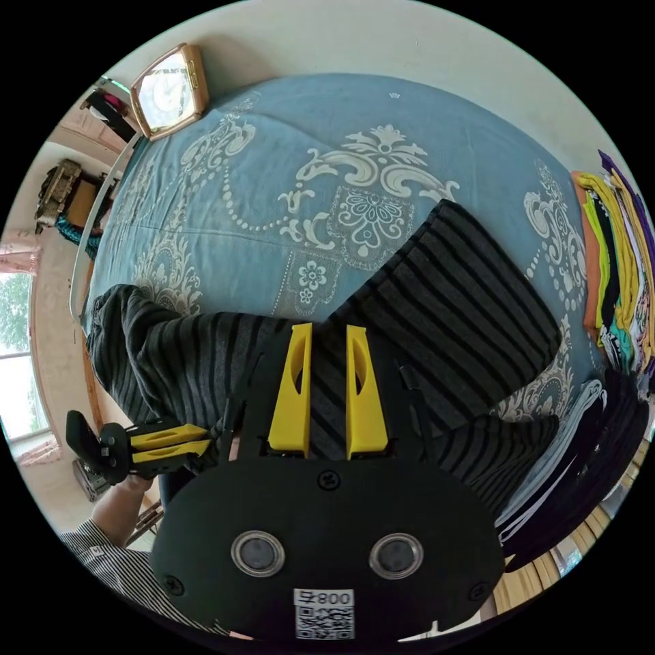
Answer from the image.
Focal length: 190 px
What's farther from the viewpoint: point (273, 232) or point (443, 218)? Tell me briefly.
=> I'd go with point (273, 232).
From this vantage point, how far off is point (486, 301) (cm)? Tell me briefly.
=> Around 15.1 cm.
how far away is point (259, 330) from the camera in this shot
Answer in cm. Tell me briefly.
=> Close to 16.3 cm.
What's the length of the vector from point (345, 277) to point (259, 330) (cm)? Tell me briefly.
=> I'd say 9.7 cm.
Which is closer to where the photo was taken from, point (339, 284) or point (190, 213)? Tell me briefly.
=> point (339, 284)
